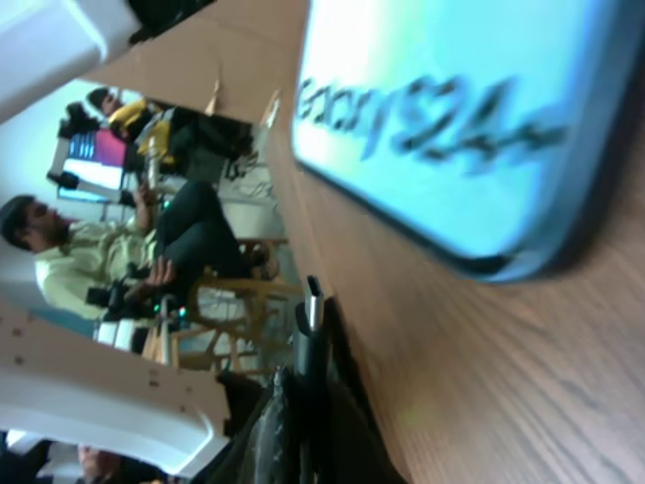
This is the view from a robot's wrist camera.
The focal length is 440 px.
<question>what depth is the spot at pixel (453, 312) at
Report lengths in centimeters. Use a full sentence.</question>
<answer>The range from the camera to the spot at pixel (453, 312) is 33.8 centimeters.</answer>
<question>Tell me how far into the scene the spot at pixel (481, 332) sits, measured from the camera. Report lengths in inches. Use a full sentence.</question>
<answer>Measured from the camera, the spot at pixel (481, 332) is 12.3 inches away.</answer>
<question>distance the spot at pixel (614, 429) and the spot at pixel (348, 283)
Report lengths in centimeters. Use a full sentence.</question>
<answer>The segment joining the spot at pixel (614, 429) and the spot at pixel (348, 283) has a length of 28.1 centimeters.</answer>
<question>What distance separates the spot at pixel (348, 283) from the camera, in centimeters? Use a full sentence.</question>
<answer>The estimated depth of the spot at pixel (348, 283) from the camera is 47.4 centimeters.</answer>
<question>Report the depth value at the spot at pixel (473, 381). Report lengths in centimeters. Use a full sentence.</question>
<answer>In this image, the depth of the spot at pixel (473, 381) is roughly 31.4 centimeters.</answer>
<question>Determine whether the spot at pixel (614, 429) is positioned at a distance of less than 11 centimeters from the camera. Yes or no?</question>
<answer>No.</answer>
